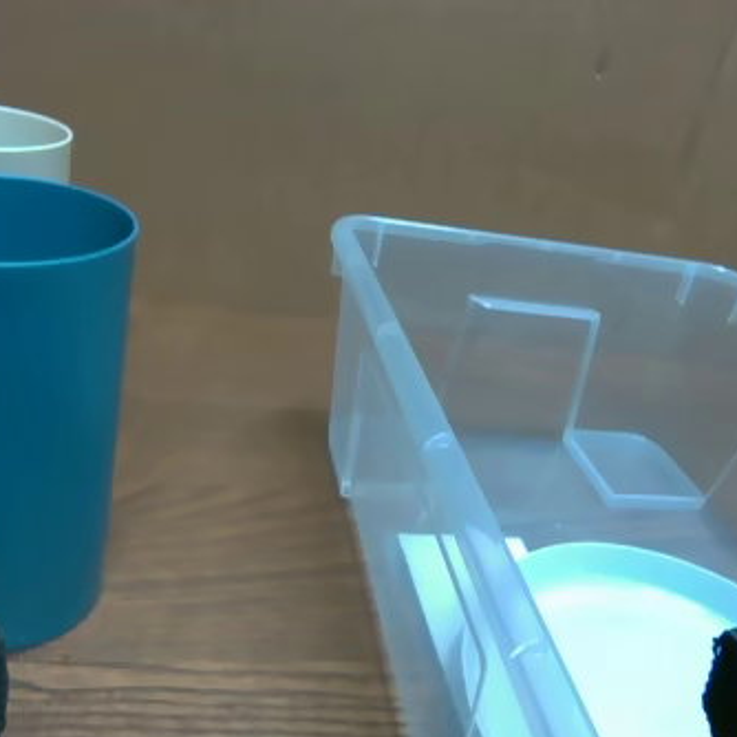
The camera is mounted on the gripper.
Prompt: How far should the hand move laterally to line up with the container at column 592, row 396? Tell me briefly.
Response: It comes to 15.8 cm to the right.

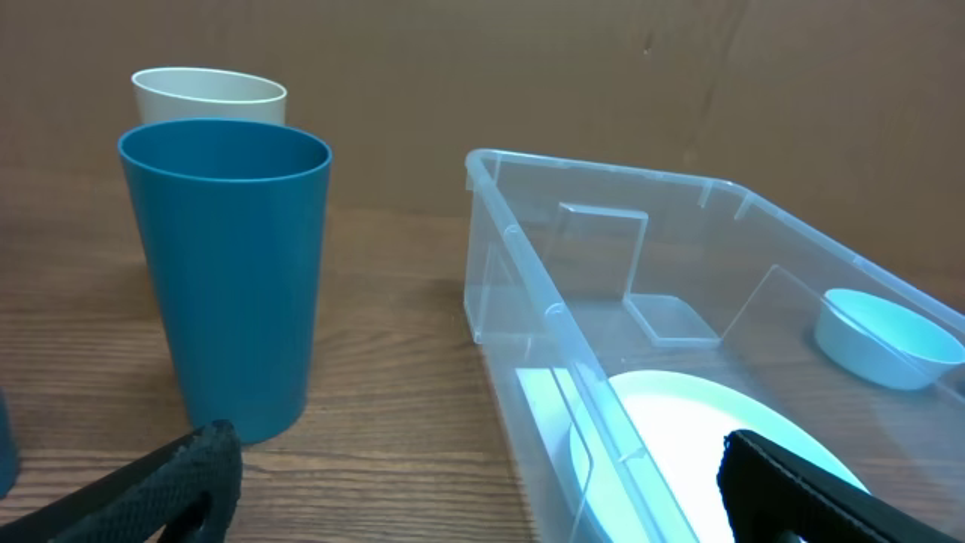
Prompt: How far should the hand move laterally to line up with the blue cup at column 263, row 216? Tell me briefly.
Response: It comes to 9.5 cm to the left.

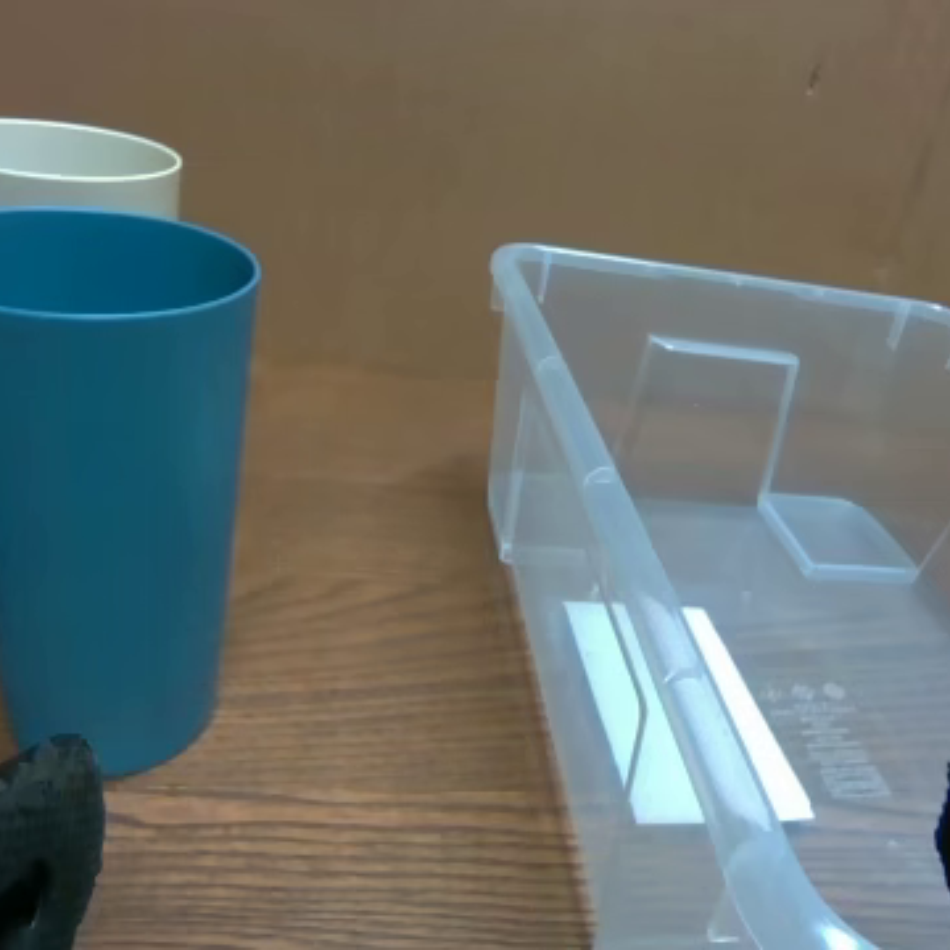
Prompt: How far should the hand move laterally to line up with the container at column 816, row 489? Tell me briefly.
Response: It comes to 16.9 cm to the right.

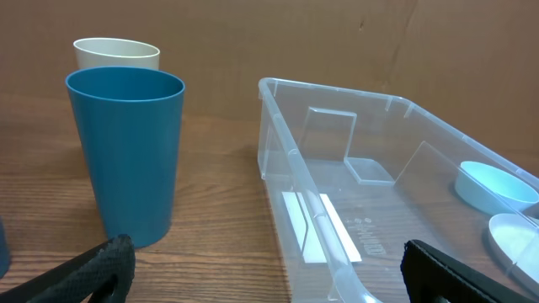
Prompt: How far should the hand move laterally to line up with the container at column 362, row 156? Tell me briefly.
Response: It comes to 17.0 cm to the right.

